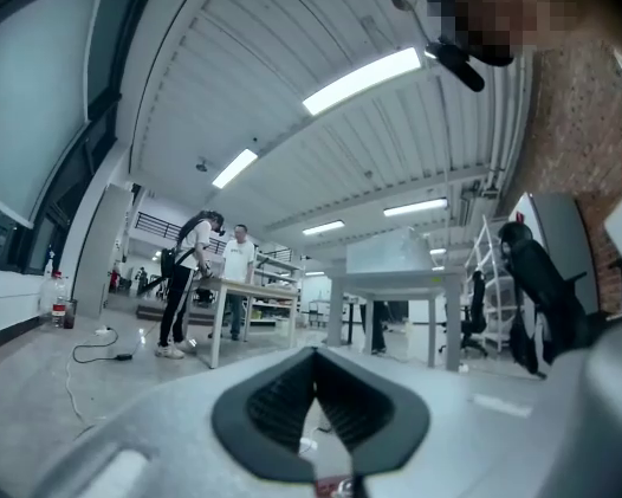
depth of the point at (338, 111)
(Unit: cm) Approximately 176.1 centimeters
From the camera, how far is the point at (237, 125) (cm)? Approximately 211.7 centimeters
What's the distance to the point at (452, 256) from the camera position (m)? Approximately 4.833 meters
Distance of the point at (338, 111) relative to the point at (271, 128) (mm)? Approximately 955 millimeters
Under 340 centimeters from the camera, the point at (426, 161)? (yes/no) Yes
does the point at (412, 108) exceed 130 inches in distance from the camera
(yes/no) No
